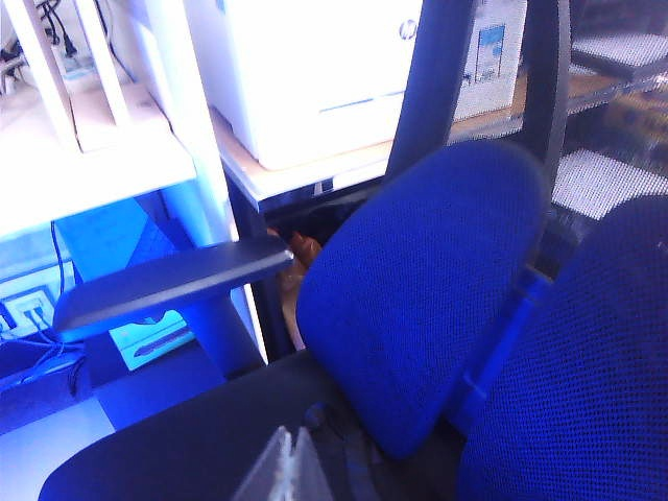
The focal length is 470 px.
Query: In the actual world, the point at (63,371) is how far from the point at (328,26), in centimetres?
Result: 119.0 centimetres.
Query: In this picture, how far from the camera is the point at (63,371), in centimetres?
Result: 128.7 centimetres.
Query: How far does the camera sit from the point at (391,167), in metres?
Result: 0.525 metres.
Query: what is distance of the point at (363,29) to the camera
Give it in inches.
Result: 22.8 inches.
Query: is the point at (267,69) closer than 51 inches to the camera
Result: Yes.
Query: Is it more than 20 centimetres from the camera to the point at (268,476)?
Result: No.
